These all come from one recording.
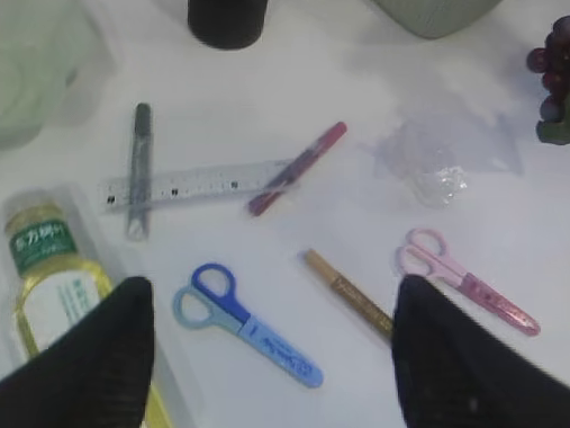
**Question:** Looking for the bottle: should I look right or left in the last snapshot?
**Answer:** left

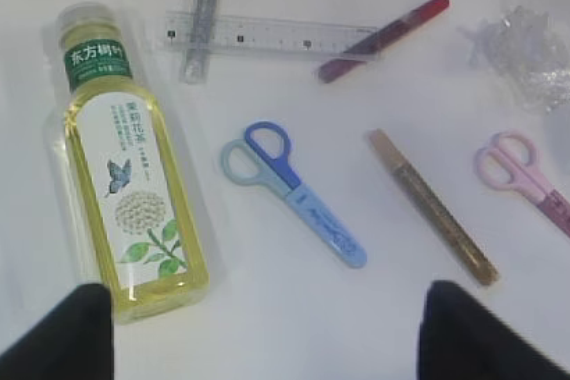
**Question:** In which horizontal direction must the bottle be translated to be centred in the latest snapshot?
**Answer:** right

